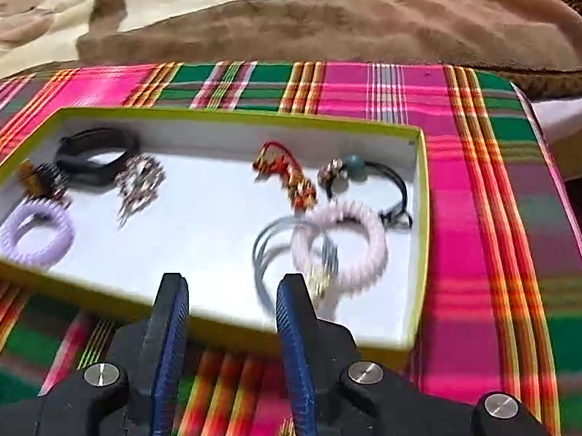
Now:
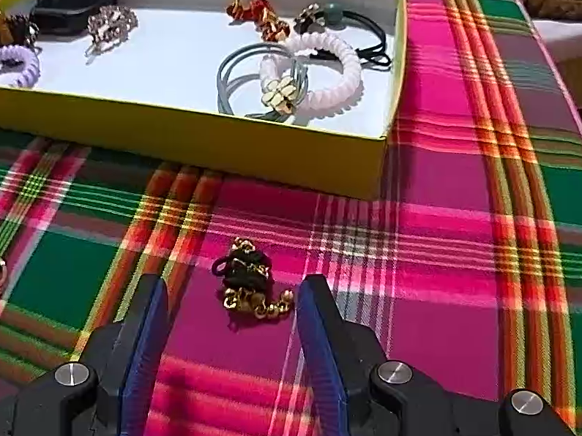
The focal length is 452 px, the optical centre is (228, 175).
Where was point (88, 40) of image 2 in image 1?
[117, 197]
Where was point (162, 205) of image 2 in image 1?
[212, 391]
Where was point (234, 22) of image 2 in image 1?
[260, 177]
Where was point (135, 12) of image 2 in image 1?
[161, 162]
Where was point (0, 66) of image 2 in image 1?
[31, 218]
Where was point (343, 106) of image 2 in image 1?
[370, 280]
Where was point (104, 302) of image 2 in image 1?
out of view
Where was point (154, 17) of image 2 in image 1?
[181, 168]
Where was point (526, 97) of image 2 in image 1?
[537, 243]
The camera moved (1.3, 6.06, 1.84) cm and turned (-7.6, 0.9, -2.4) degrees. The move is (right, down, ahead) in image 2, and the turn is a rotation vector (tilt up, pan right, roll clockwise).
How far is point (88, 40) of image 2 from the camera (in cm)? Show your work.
Same point in image 1: (117, 197)
Lens distortion: too large to triangulate
Depth by eye: about 28.6 cm
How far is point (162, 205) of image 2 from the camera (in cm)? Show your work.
Same point in image 1: (212, 391)
Lens distortion: too large to triangulate
Depth by eye: about 18.4 cm
